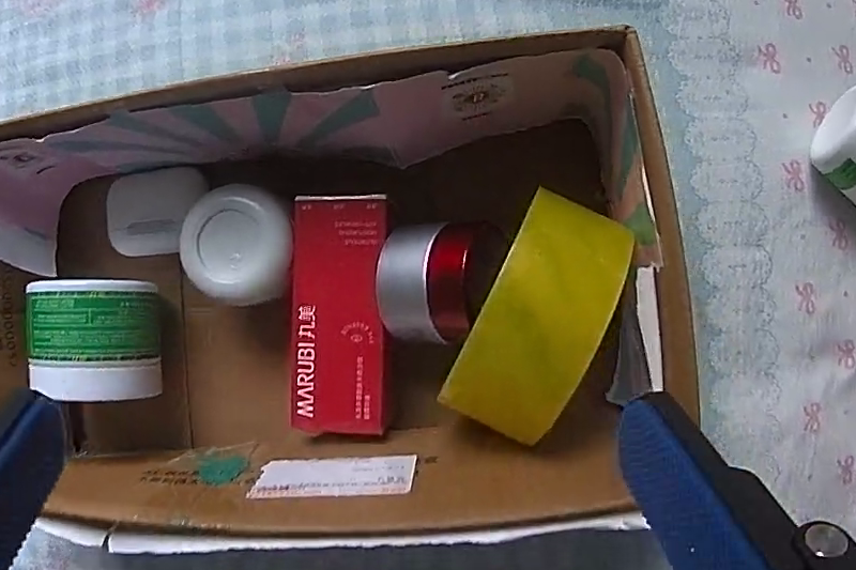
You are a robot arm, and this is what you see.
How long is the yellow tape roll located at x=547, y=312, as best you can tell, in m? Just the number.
0.085

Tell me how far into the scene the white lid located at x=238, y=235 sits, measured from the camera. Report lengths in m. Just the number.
0.287

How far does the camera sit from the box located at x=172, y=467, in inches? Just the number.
11.0

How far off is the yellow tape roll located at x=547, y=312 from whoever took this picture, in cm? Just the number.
20.6

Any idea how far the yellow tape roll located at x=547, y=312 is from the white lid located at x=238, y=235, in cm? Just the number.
14.0

